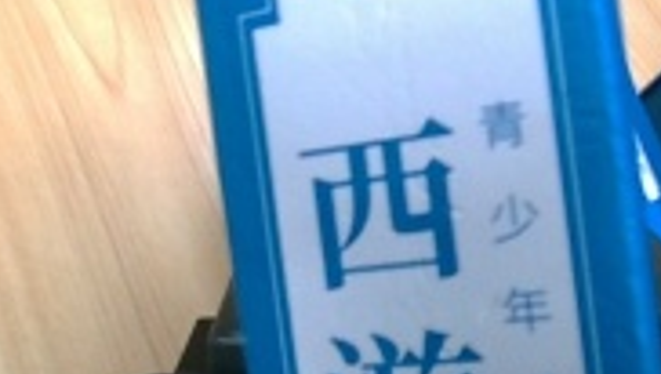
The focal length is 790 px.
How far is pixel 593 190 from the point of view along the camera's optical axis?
0.06 metres

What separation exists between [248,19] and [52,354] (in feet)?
0.39

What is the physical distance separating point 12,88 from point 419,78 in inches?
5.97

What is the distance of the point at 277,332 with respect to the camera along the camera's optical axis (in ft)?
0.22

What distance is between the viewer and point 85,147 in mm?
187

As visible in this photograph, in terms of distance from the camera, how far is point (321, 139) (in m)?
0.06

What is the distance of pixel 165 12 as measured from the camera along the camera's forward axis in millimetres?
214

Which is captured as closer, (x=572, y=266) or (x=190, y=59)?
(x=572, y=266)

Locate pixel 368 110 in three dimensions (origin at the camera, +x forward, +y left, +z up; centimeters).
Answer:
(6.2, -0.3, 0.6)

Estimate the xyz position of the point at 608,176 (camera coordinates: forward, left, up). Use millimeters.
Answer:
(58, -21, 1)

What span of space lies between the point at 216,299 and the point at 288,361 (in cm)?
11.6

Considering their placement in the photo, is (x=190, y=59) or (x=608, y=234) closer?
(x=608, y=234)

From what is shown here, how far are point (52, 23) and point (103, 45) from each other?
13 millimetres

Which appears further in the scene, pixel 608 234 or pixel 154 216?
pixel 154 216

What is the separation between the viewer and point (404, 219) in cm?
6.2

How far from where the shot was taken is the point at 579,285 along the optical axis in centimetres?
5.9

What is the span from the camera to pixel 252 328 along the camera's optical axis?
0.07 meters

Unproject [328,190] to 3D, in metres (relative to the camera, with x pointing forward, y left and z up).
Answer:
(0.064, 0.000, 0.000)

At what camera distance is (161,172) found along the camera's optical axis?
0.624 feet
